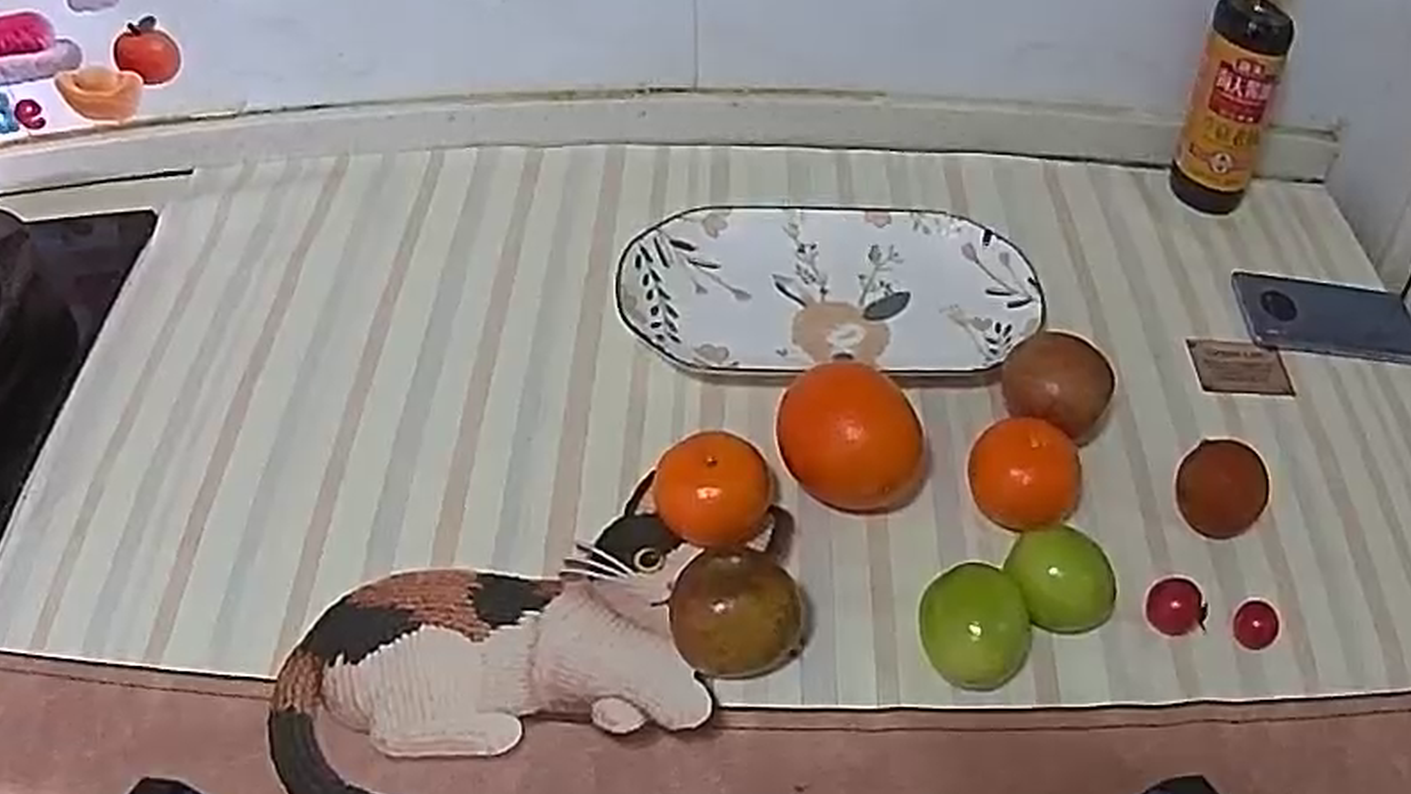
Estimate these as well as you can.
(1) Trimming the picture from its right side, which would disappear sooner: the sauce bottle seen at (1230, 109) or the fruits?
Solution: the sauce bottle
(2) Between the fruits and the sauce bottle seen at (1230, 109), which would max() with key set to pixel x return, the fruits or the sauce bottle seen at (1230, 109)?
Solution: the sauce bottle
